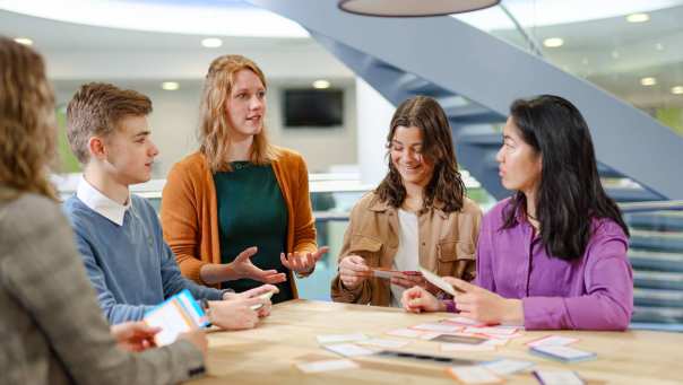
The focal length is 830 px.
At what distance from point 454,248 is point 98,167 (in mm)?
1313

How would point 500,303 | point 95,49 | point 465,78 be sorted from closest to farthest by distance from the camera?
point 500,303 < point 465,78 < point 95,49

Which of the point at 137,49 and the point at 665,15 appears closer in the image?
the point at 665,15

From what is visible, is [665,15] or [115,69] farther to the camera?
[115,69]

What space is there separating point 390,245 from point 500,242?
60 cm

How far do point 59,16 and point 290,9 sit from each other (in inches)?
153

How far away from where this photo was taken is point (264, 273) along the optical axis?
2.77 m

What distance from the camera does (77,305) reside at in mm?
1380

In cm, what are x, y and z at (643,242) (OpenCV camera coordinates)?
(175, 29, 482)

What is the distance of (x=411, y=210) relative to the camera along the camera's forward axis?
10.2ft

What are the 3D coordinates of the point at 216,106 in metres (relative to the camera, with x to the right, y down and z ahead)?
(-0.46, -0.32, 3.09)

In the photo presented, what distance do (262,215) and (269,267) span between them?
0.20 metres

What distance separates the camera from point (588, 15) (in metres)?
5.96

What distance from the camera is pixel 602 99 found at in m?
5.70

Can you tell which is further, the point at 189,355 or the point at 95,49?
the point at 95,49

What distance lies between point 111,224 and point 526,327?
3.89 feet

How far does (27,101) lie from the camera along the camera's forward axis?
140 centimetres

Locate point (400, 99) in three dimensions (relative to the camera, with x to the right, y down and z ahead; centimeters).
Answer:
(47, -74, 660)

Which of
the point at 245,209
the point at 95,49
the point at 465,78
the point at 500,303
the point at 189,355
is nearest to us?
the point at 189,355

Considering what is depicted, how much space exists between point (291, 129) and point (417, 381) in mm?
12103

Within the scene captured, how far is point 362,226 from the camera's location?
10.3 ft

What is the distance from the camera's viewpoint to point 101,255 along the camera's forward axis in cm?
225

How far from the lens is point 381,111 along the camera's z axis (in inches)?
360
